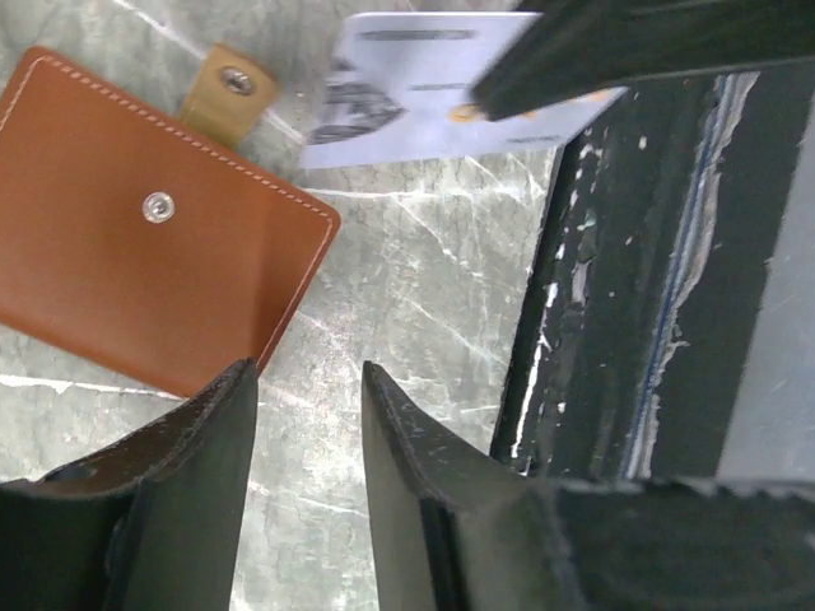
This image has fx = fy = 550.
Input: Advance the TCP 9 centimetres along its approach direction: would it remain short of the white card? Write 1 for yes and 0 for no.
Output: 0
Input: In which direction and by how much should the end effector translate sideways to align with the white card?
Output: 2.2 centimetres right.
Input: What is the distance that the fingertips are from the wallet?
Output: 7.2 centimetres.
